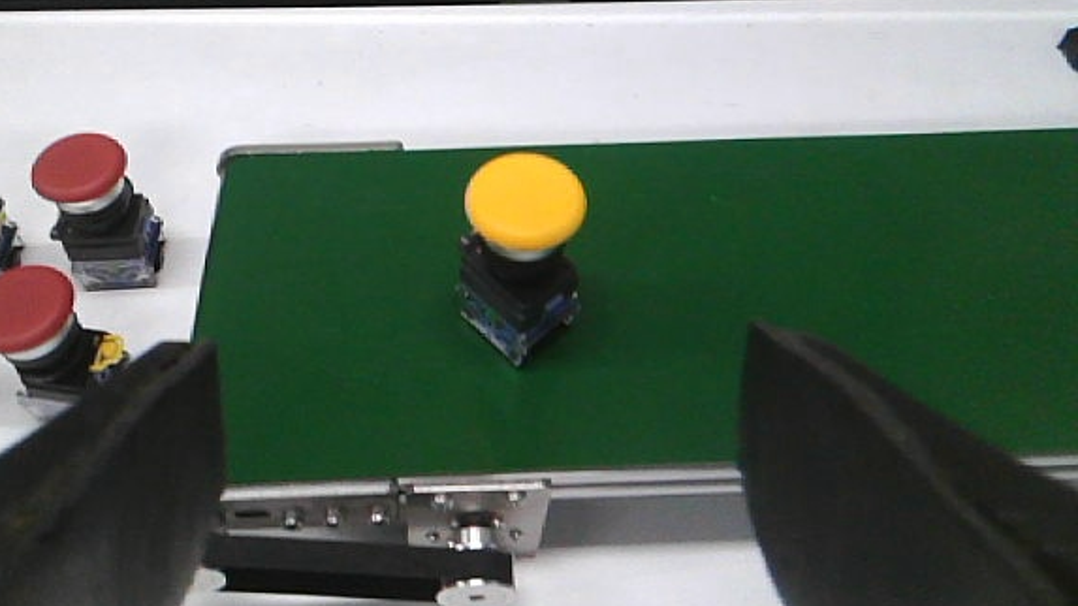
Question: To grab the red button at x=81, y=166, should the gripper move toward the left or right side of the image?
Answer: left

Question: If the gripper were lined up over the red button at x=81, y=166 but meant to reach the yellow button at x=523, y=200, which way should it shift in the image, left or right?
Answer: right

